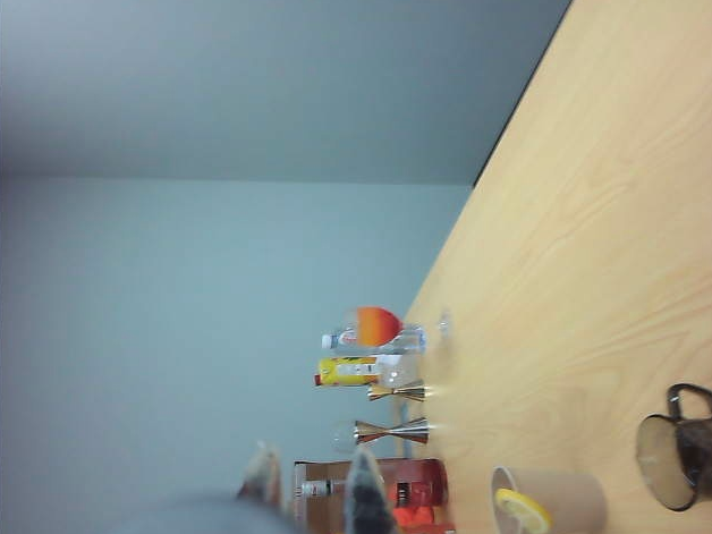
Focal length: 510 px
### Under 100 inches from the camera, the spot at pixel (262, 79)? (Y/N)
Y.

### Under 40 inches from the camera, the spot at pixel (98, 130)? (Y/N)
N.

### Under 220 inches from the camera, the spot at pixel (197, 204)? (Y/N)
Y.

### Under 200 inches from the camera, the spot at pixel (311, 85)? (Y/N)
Y.

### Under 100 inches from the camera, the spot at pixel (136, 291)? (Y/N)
Y.

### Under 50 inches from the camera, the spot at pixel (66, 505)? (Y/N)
N.

